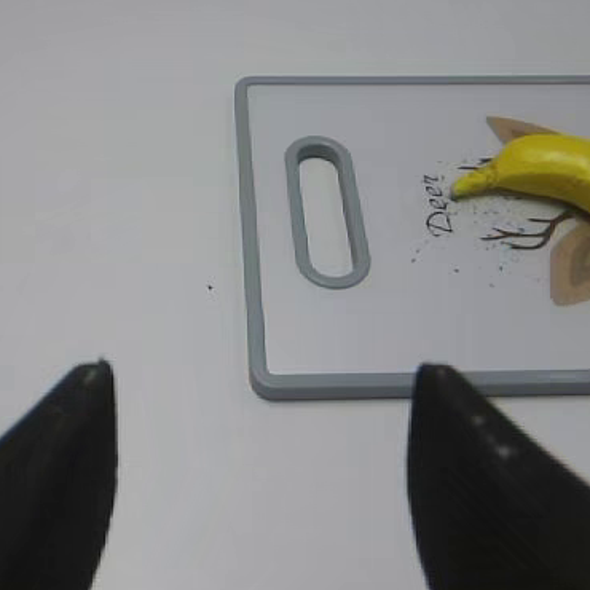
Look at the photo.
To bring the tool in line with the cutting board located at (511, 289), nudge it right.
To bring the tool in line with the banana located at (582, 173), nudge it right.
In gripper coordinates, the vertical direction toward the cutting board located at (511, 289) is down.
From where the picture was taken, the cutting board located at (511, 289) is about 16 in away.
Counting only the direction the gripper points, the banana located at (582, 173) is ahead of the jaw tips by 12 in.
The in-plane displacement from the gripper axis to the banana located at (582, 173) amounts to 7 in to the right and 2 in down.
